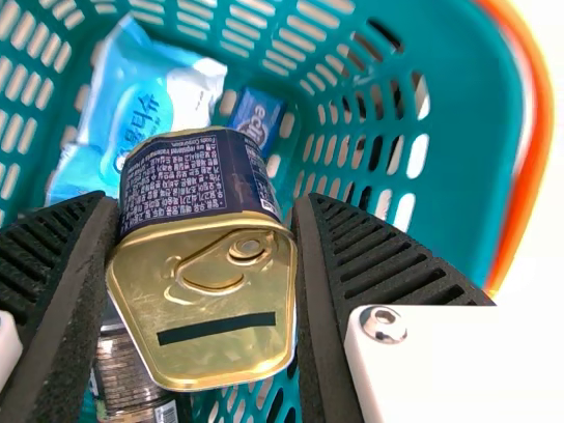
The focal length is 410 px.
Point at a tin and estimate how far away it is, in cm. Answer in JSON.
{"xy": [202, 268], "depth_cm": 11.8}
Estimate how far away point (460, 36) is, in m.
0.172
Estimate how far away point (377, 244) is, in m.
0.098
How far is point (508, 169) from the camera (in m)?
0.153
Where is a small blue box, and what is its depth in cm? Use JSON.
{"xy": [259, 111], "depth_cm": 32.0}
